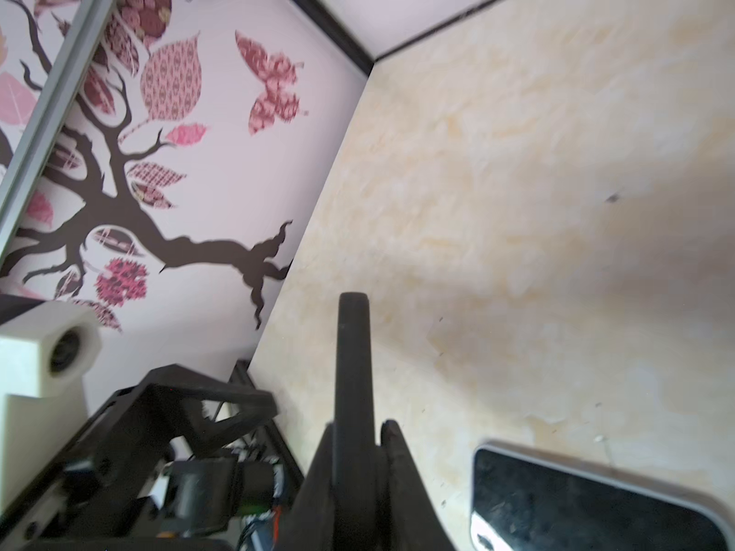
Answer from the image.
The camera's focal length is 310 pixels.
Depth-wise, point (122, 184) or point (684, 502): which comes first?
point (684, 502)

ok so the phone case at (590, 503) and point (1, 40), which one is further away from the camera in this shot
point (1, 40)

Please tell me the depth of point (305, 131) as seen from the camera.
approx. 70.5 cm

